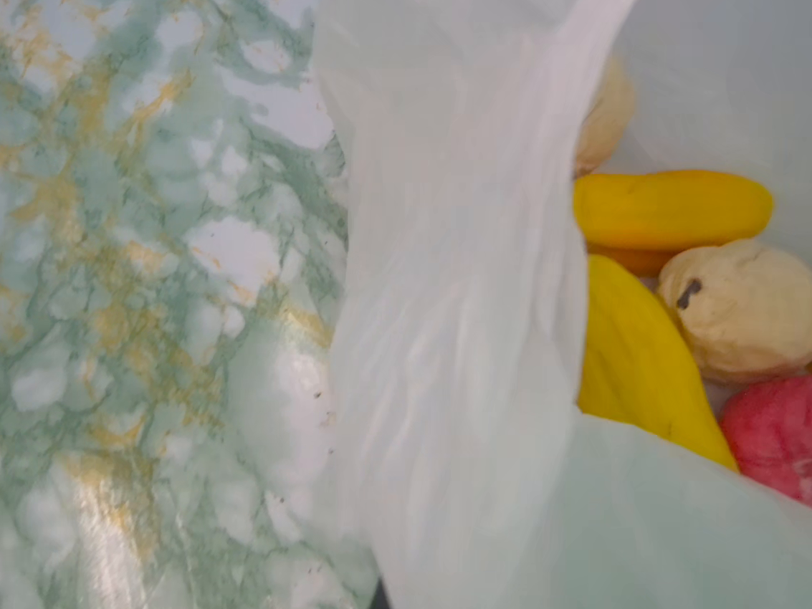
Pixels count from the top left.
- Is the fruit near [736, 315] beyond where the jaws end up after a 8 centimetres advance along their pointing direction? Answer yes or no.
- yes
- does the gripper need to shift left to line up with the fruit near [736, 315]
Answer yes or no.
- no
